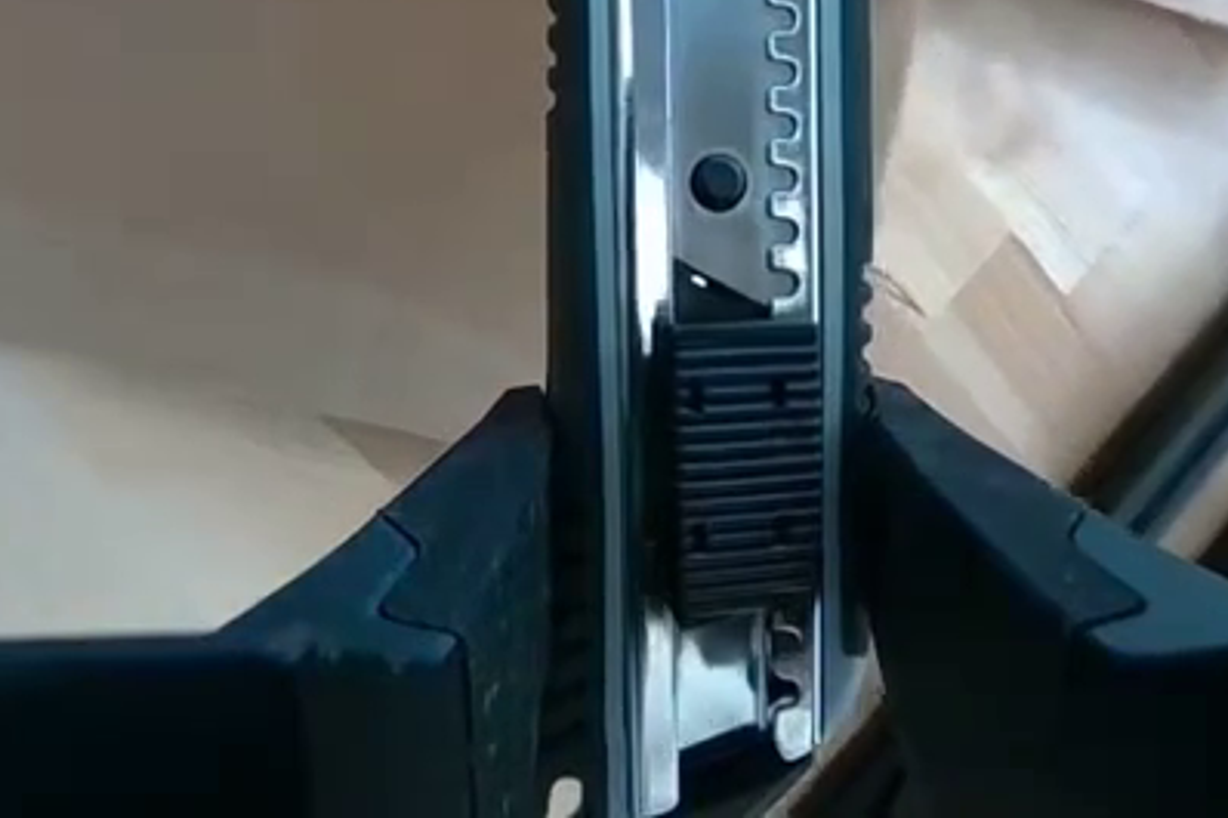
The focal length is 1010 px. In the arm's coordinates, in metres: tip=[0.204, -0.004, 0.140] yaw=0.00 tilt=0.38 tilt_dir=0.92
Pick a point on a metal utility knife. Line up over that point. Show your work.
Metal utility knife: at (708, 229)
Going straight down, the gripper lands at: (713, 434)
Offset right in the image ~ -0.005 m
Offset up in the image ~ 0.022 m
Image right, in the arm's axes = (cos(yaw), sin(yaw)) = (cos(0.00), sin(0.00)) = (1.000, 0.000)
Image up, in the arm's axes = (-sin(yaw), cos(yaw)) = (0.000, 1.000)
Move = offset right * image right + offset up * image up = -0.005 * (1.000, 0.000) + 0.022 * (0.000, 1.000) = (-0.005, 0.022) m
Target = tip + move = (0.204, -0.004) + (-0.005, 0.022) = (0.199, 0.018) m
Length of the move = sqrt((-0.005)**2 + 0.022**2) = 0.023 m
Lined up to begin with (within 0.02 m)? 0.023 >= 0.02, so no
